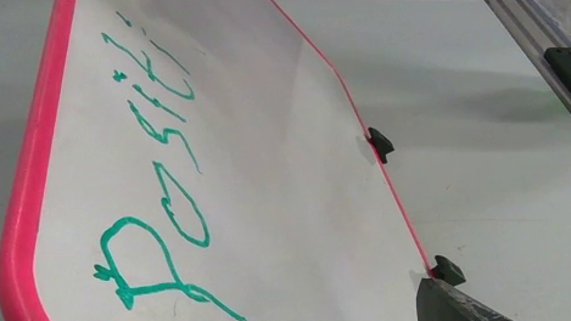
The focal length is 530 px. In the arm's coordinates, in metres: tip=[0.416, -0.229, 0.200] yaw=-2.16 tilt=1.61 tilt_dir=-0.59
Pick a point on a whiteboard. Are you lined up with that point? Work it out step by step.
Whiteboard: pixel (211, 265)
Spot straight below the gripper: (264, 319)
Gap right in the picture ≈ -0.016 m
Gap up in the picture ≈ 0.009 m
Picture right, in the arm's axes = (cos(yaw), sin(yaw)) = (cos(-2.16), sin(-2.16)) = (-0.556, -0.831)
Picture up, in the arm's axes = (-sin(yaw), cos(yaw)) = (0.831, -0.556)
Move = gap right × picture right + gap up × picture up = -0.016 × (-0.556, -0.831) + 0.009 × (0.831, -0.556) = (0.016, 0.008) m
Target = tip + move = (0.416, -0.229) + (0.016, 0.008) = (0.432, -0.221) m
Distance to move = √(0.016² + 0.008²) = 0.018 m
Lined up (within 0.02 m)? 0.018 < 0.02, so yes
